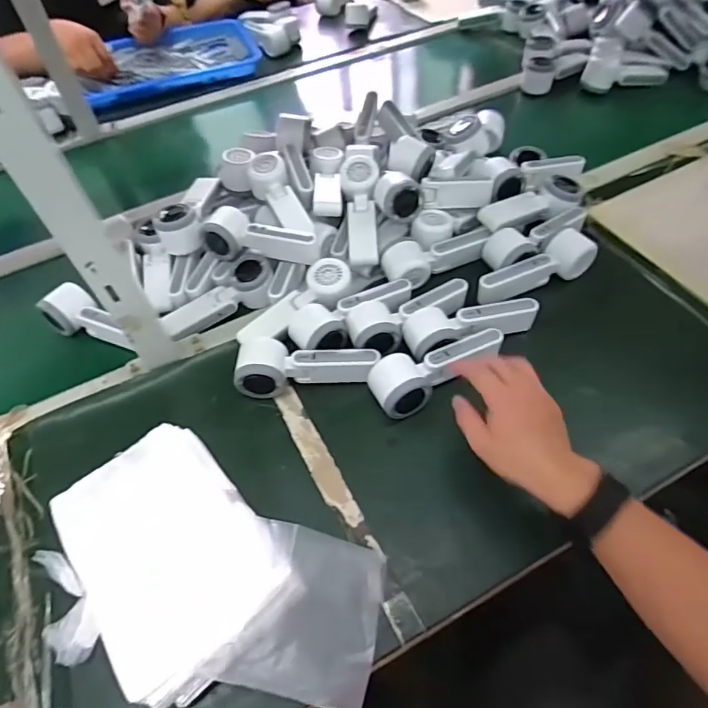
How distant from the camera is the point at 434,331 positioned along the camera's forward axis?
57.8cm

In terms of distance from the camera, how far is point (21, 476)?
0.541 meters

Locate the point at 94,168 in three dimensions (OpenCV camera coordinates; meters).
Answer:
(-0.576, -0.411, 1.085)

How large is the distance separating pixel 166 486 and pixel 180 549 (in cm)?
6.6

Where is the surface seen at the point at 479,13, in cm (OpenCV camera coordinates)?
(30.2, -82.1, 118.2)

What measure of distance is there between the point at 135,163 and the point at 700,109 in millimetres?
1263

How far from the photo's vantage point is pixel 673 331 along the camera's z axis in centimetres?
57.5

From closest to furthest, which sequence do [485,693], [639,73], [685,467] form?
1. [685,467]
2. [485,693]
3. [639,73]

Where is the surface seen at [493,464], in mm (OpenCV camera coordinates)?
(124, 98, 434)

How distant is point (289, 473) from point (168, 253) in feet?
1.291

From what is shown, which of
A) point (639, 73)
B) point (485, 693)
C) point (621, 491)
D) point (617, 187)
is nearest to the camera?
point (621, 491)

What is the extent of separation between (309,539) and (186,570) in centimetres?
11.6

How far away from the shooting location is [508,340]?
2.053ft

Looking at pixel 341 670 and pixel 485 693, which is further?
pixel 485 693

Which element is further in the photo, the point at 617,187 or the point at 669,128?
the point at 669,128

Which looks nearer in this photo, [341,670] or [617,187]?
[341,670]

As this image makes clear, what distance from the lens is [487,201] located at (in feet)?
2.299

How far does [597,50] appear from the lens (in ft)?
3.160

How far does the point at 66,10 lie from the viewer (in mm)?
1355

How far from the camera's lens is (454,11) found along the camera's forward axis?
1.303 meters

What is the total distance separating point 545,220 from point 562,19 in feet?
2.302

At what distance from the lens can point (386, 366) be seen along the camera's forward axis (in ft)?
1.822

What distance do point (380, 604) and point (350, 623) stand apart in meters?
0.034
